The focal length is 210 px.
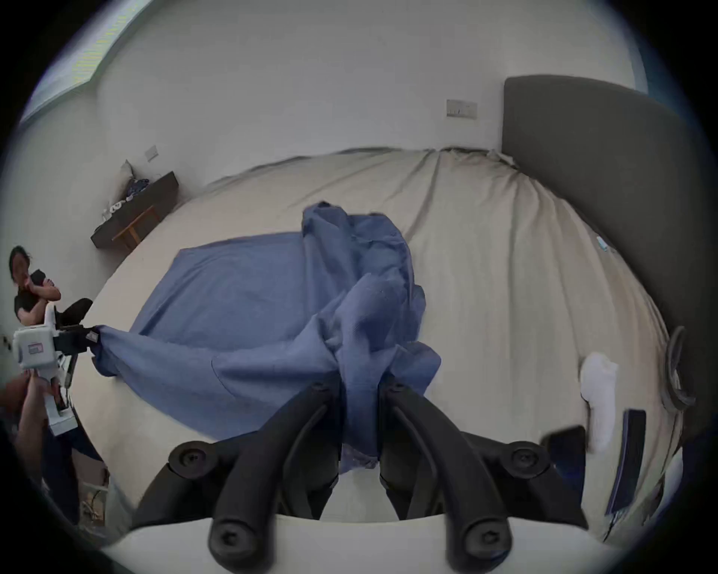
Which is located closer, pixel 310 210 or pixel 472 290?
pixel 472 290

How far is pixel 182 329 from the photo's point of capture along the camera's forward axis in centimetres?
29.4

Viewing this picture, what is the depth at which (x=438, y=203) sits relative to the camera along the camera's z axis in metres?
0.481

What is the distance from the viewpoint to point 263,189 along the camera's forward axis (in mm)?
743

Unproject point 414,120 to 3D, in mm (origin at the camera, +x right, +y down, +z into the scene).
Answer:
(298, -890, 881)

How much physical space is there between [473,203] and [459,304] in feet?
1.138

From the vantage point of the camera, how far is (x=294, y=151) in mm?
1056

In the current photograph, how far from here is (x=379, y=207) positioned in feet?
1.606

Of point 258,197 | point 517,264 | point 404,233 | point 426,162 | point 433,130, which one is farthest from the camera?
point 433,130

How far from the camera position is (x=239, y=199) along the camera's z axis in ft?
2.342

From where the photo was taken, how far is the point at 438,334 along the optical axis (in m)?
0.250

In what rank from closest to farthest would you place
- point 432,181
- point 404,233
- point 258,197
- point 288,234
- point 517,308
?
1. point 517,308
2. point 404,233
3. point 288,234
4. point 432,181
5. point 258,197

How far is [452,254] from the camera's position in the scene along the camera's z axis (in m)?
0.348

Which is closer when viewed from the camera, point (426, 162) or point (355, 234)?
point (355, 234)

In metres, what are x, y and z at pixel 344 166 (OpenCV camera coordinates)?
(-0.061, -0.514, 0.810)

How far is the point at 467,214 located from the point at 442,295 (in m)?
0.269

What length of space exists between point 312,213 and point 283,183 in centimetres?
53.2

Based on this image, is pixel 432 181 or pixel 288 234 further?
pixel 432 181

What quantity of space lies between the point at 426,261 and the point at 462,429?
25.5 cm

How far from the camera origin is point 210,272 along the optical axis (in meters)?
0.395

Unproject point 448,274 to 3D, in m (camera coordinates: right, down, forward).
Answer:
(0.142, -0.021, 0.317)

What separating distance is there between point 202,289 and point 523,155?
4.315 feet

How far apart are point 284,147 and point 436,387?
1358 mm
